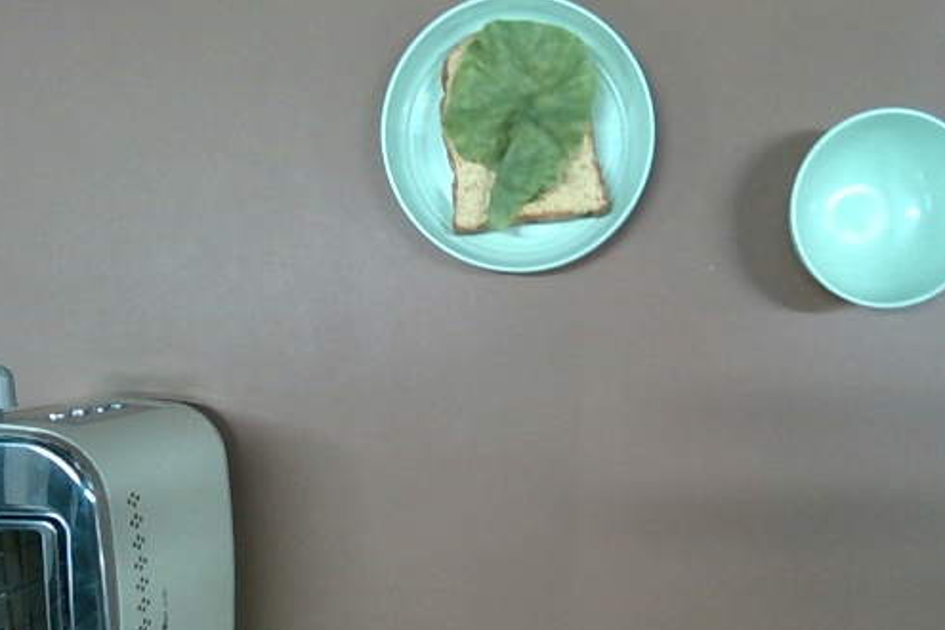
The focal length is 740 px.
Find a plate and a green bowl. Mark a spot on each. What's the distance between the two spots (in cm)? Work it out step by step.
Plate: at (625, 125), depth ≈ 54.5 cm
Green bowl: at (888, 210), depth ≈ 54.4 cm
Difference across the image ≈ 20.5 cm
Depth difference = 54.5 - 54.4 = 0.1 cm
Distance = √(difference across the image² + depth difference²) = √(20.5² + 0.1²) = 20.5 cm
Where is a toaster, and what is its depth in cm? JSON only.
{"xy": [83, 516], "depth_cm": 41.2}
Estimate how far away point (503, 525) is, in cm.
58.9
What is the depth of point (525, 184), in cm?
52.5
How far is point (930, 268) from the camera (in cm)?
52.8
